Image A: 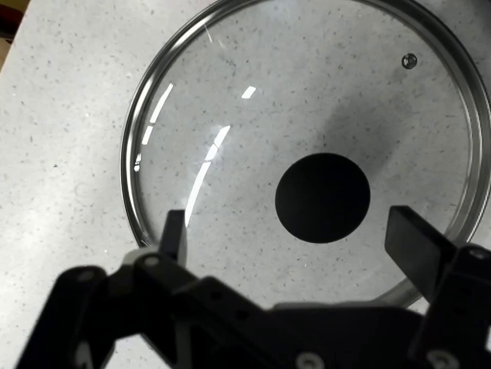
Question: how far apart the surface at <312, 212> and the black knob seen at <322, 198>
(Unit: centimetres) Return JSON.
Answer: {"estimate_cm": 1.1}

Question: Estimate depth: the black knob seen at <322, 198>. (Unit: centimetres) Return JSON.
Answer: {"estimate_cm": 23.3}

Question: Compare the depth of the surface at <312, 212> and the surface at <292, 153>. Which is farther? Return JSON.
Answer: {"estimate": "surface at <292, 153>"}

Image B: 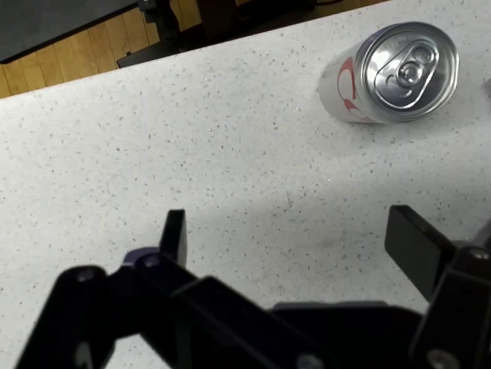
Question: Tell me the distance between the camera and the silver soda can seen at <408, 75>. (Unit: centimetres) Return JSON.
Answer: {"estimate_cm": 21.7}

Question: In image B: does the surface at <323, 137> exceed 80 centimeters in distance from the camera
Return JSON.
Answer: {"estimate": false}

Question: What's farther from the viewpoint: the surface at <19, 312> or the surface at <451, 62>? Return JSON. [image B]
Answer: {"estimate": "surface at <19, 312>"}

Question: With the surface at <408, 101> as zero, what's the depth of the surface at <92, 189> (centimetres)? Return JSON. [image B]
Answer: {"estimate_cm": 10.4}

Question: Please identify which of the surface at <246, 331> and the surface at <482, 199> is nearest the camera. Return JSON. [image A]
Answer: {"estimate": "surface at <246, 331>"}

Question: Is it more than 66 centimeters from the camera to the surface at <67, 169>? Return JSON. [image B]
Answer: {"estimate": false}

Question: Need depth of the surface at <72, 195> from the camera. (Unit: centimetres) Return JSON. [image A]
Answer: {"estimate_cm": 29.0}

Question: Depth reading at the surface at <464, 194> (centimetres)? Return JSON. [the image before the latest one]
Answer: {"estimate_cm": 30.9}

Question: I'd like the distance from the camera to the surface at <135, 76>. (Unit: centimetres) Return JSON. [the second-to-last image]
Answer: {"estimate_cm": 27.0}

